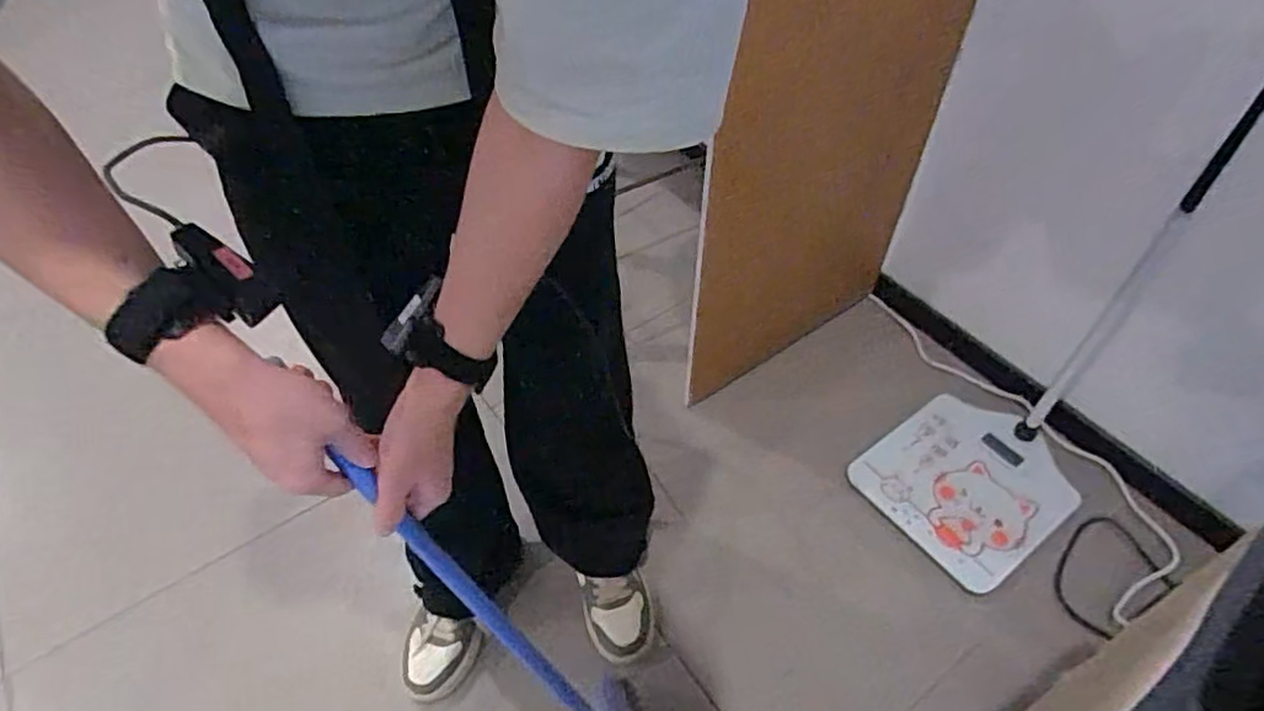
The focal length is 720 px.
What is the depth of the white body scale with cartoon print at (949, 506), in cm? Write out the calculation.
Opposite edges: (902, 421), (1032, 552)
Real size: about 29.8 cm
Size in pixels = sqrt((1032 - 902)^2 + (552 - 421)^2) = 185 px
Distance = focal length * real size / size in pixels = 720 * 29.8 / 185 = 116.0 cm
